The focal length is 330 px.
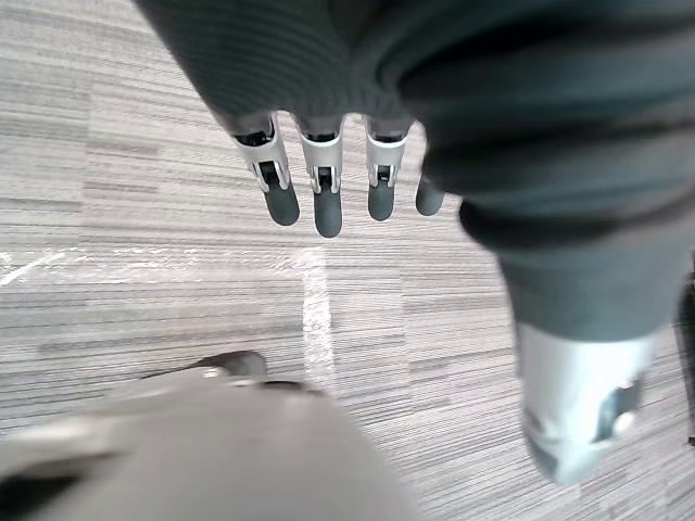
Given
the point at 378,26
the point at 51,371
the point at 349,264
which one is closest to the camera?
the point at 378,26

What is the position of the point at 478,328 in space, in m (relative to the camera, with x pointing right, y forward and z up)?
(0.277, 0.744, -0.134)

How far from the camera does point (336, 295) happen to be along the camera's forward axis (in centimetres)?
59.1

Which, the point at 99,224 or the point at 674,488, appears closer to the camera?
the point at 99,224

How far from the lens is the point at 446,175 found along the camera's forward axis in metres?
0.057

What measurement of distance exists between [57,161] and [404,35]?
22.73 inches

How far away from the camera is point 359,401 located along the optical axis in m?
0.587

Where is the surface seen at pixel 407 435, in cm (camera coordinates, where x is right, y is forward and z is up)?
(9.8, 62.5, -31.8)

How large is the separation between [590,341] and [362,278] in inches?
22.31

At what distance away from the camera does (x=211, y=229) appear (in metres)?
0.510

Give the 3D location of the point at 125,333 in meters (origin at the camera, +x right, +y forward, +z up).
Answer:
(-0.317, 0.451, -0.089)

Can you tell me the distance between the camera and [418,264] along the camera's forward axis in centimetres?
68.5

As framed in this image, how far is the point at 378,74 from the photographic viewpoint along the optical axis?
0.061m

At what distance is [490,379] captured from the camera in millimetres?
742

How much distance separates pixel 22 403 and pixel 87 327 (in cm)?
10.9

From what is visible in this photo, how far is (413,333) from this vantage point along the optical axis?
659mm

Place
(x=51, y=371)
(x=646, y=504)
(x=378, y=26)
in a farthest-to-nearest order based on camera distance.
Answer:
(x=646, y=504)
(x=51, y=371)
(x=378, y=26)

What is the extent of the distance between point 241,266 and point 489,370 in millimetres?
581

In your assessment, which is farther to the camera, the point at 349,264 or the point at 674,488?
the point at 674,488

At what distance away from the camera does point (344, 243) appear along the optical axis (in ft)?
2.006

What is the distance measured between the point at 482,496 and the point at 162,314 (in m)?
0.719

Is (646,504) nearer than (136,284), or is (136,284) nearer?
(136,284)

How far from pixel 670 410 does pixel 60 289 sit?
5.275ft
